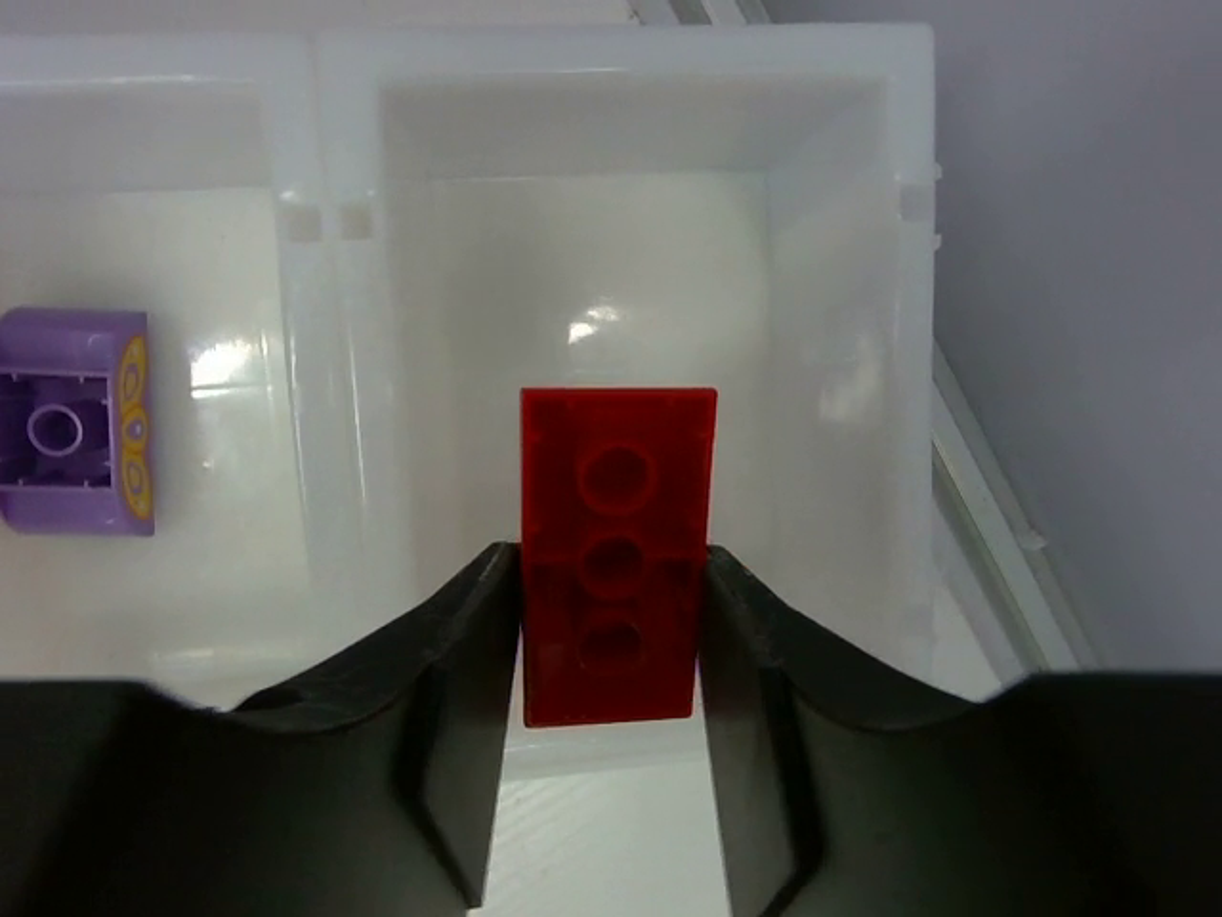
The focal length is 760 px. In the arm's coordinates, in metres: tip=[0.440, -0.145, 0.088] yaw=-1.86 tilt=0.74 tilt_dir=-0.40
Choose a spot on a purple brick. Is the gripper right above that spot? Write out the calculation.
Purple brick: pixel (71, 421)
Going straight down, the gripper lands at: (604, 560)
Offset right in the picture ≈ -0.134 m
Offset up in the picture ≈ 0.026 m
Picture right, in the arm's axes = (cos(yaw), sin(yaw)) = (cos(-1.86), sin(-1.86)) = (-0.285, -0.958)
Picture up, in the arm's axes = (-sin(yaw), cos(yaw)) = (0.958, -0.285)
Move = offset right · picture right + offset up · picture up = -0.134 · (-0.285, -0.958) + 0.026 · (0.958, -0.285) = (0.063, 0.121) m
Target = tip + move = (0.440, -0.145) + (0.063, 0.121) = (0.503, -0.024) m
Length of the move = √(0.063² + 0.121²) = 0.136 m
Lined up (within 0.02 m)? 0.136 ≥ 0.02, so no
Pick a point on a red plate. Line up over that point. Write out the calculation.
Red plate: pixel (615, 476)
Going straight down, the gripper lands at: (604, 560)
Offset right in the picture ≈ 0.000 m
Offset up in the picture ≈ 0.021 m
Picture right, in the arm's axes = (cos(yaw), sin(yaw)) = (cos(-1.86), sin(-1.86)) = (-0.285, -0.958)
Picture up, in the arm's axes = (-sin(yaw), cos(yaw)) = (0.958, -0.285)
Move = offset right · picture right + offset up · picture up = 0.000 · (-0.285, -0.958) + 0.021 · (0.958, -0.285) = (0.020, -0.006) m
Target = tip + move = (0.440, -0.145) + (0.020, -0.006) = (0.460, -0.151) m
Length of the move = √(0.020² + (-0.006)²) = 0.021 m
Lined up to begin with (within 0.02 m)? 0.021 ≥ 0.02, so no
